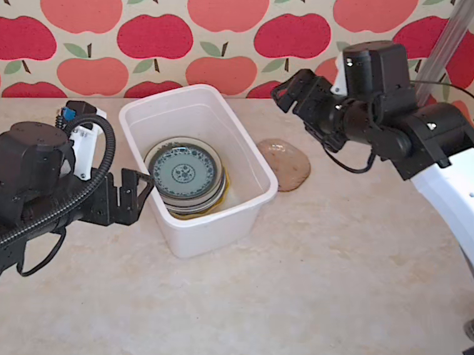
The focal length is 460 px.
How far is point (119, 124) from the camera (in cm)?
95.5
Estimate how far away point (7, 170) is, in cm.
43.5
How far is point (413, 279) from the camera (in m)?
0.926
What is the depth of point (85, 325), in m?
0.865
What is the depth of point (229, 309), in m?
0.889
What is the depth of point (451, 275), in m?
0.938
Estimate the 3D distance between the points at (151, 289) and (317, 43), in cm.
71.3
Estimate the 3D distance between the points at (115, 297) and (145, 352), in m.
0.125
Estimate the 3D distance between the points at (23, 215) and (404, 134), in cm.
40.5
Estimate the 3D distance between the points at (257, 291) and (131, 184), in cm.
48.7
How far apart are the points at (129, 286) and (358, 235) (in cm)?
50.1
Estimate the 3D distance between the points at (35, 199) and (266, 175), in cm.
50.2
